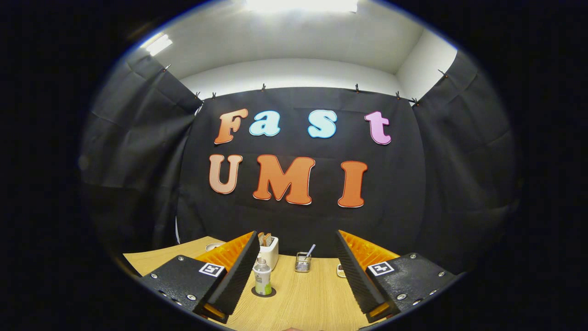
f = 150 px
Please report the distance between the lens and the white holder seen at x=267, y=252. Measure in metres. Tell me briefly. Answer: 0.527 m, roughly.
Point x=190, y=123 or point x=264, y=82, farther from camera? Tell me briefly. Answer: Point x=264, y=82, by depth.
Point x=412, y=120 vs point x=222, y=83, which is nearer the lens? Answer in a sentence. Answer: Point x=412, y=120 is the nearer one.
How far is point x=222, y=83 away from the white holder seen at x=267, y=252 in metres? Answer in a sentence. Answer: It comes to 1.961 m.
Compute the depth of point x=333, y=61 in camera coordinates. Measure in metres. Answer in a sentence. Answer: It's about 1.484 m away.
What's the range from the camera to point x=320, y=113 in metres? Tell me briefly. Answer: 0.930 m or so.
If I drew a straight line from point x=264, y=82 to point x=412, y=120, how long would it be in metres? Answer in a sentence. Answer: I'd say 1.466 m.
